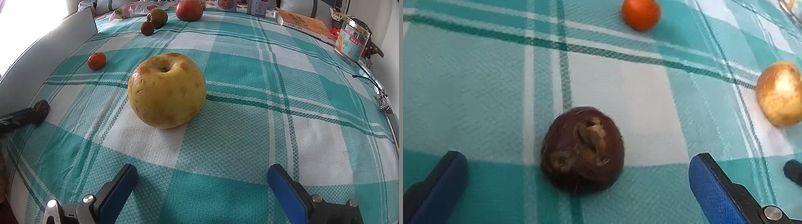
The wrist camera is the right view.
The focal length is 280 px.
estimated width of the dark brown wrinkled fruit at (583, 150): 4.0 centimeters
the teal plaid cloth at (501, 59) or the small orange at (641, 11) farther away: the small orange
depth of the dark brown wrinkled fruit at (583, 150): 11.9 centimeters
